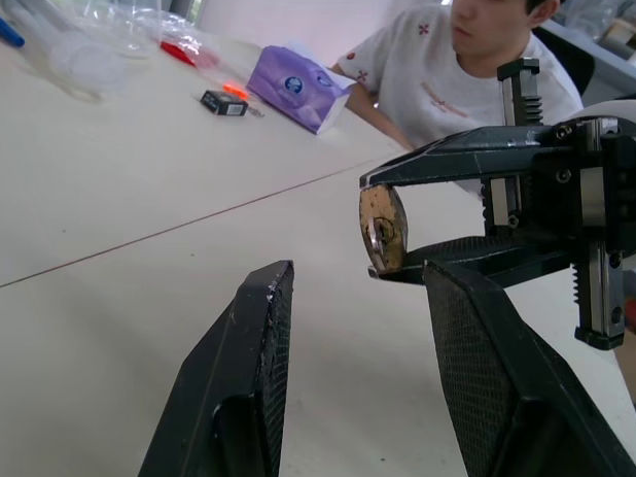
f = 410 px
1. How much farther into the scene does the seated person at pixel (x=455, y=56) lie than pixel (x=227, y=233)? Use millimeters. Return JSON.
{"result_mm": 529}
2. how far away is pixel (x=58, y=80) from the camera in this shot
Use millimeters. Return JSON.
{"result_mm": 332}
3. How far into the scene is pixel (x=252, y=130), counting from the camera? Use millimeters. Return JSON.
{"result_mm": 455}
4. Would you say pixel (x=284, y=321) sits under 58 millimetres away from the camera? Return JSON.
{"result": false}
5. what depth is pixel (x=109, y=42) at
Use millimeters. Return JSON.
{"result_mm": 430}
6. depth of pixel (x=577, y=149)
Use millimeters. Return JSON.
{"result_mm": 124}
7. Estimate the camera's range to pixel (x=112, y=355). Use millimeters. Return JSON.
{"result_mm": 173}
